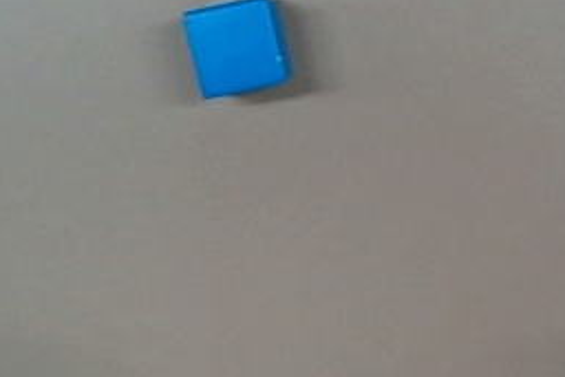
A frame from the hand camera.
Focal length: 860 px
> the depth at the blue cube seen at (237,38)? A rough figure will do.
Approximately 49cm.
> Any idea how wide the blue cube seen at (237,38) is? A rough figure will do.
Approximately 5cm.
